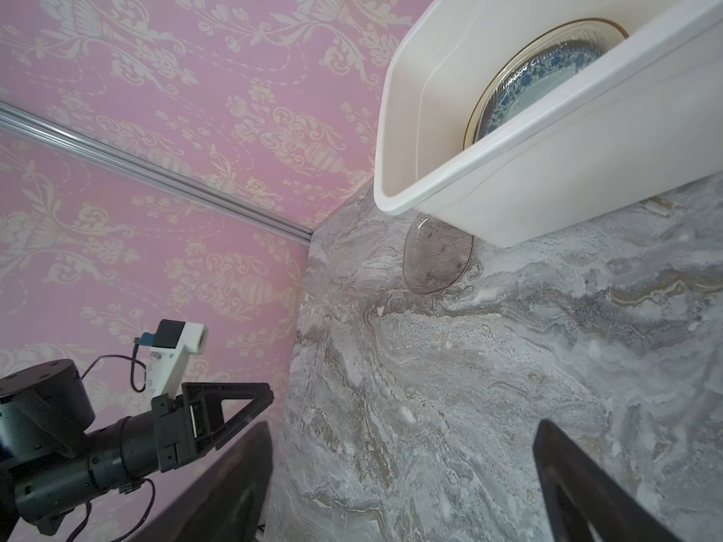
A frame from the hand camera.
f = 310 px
The off-center distance of the blue-patterned plate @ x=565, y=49 from the gripper centerline is 17.9 centimetres right.
In gripper coordinates, the vertical delta from the gripper's pointing axis to the blue-patterned plate is 13.2 centimetres up.
Measured along the approach axis, the fingertips are short of the blue-patterned plate by 32.1 centimetres.
